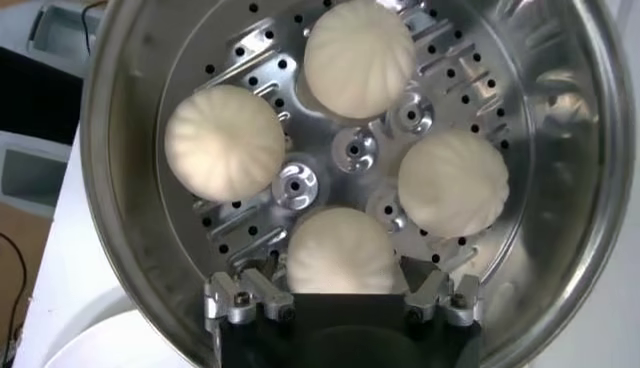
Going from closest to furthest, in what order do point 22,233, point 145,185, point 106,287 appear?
point 145,185 → point 106,287 → point 22,233

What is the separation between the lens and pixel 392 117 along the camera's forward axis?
24.3cm

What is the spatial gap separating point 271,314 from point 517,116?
220 mm

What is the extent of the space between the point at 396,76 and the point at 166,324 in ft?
0.625

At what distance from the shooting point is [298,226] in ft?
0.749

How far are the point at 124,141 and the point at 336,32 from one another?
14.0cm

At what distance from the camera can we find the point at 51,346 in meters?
0.369

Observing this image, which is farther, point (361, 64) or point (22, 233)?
point (22, 233)

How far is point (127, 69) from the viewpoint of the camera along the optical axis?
7.00 inches

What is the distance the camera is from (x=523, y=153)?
9.49 inches

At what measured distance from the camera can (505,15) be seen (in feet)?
0.735

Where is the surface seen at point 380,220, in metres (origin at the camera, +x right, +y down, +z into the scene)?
(0.042, 0.026, 0.244)

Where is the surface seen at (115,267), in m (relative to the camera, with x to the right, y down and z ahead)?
(-0.102, 0.040, 0.158)

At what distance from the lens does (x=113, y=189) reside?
0.169 meters

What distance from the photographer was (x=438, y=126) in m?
0.246

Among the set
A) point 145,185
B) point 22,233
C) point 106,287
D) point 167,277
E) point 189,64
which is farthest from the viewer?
point 22,233

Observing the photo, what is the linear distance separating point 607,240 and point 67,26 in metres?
1.238

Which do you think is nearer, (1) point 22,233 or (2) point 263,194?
(2) point 263,194

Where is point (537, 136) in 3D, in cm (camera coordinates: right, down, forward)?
(15.1, -3.4, 22.9)

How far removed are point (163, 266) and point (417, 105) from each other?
0.204 metres

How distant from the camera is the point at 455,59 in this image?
0.246 m

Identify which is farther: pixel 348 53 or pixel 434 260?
pixel 434 260

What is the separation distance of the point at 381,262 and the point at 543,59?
173 mm
